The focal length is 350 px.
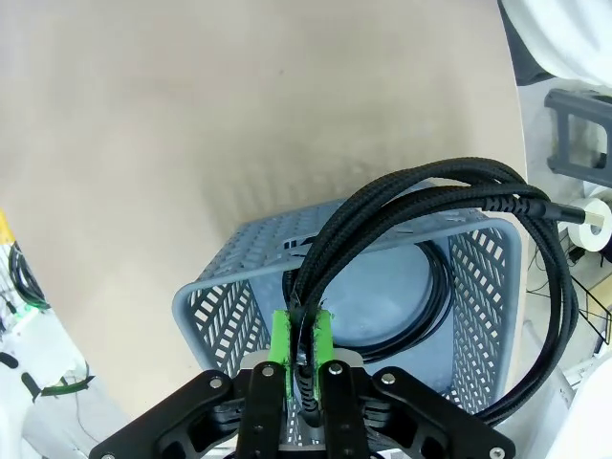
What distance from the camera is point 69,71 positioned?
0.260m

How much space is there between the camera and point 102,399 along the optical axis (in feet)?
5.870

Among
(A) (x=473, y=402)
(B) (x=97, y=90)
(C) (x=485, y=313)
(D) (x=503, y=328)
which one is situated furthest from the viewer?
(A) (x=473, y=402)

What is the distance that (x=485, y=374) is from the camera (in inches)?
10.41

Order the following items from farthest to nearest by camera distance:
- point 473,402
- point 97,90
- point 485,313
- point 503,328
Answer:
point 473,402, point 97,90, point 485,313, point 503,328

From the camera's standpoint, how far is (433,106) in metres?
0.269

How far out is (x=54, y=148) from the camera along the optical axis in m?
0.292

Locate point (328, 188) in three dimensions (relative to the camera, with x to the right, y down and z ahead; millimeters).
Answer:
(20, -42, 303)

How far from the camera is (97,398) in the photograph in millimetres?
1791

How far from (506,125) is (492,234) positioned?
0.132m

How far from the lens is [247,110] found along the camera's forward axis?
27.8 centimetres

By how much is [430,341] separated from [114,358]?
412 millimetres

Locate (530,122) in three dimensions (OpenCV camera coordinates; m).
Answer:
(0.826, -0.418, 1.030)

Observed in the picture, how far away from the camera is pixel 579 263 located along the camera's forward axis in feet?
4.080

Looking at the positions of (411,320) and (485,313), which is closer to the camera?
(485,313)

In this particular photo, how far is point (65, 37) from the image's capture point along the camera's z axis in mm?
245

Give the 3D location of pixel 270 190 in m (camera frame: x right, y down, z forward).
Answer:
(-0.031, -0.041, 0.306)

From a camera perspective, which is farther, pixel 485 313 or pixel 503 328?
pixel 485 313

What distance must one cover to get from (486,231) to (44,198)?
44.0cm

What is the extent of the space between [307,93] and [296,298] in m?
0.196

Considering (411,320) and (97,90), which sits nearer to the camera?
(97,90)

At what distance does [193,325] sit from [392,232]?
0.466 feet

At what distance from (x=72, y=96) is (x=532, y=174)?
1.393 metres
